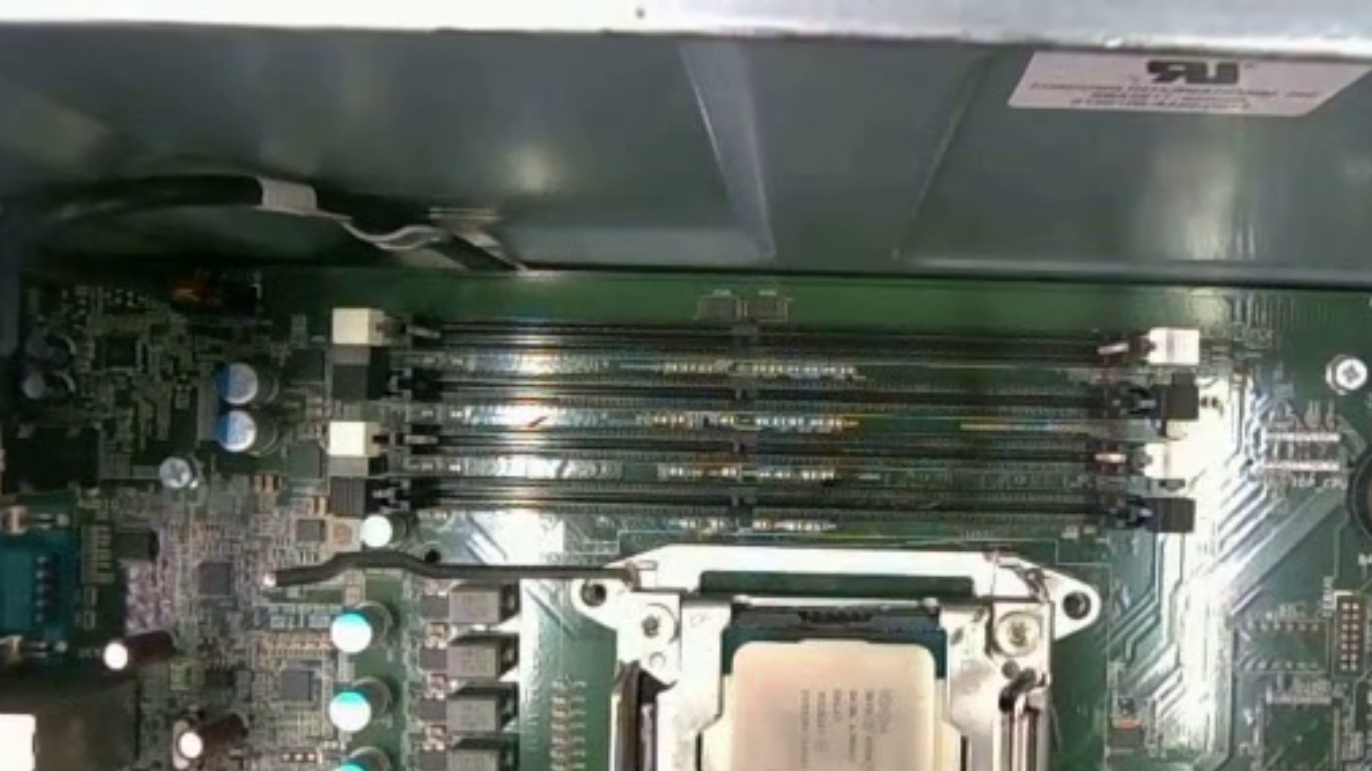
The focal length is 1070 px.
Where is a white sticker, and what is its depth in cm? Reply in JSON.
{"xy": [1086, 82], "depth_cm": 10.0}
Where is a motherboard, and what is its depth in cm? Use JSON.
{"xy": [407, 542], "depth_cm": 21.1}
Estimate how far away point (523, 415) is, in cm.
20.9
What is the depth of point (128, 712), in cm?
20.8
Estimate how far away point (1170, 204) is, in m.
0.146
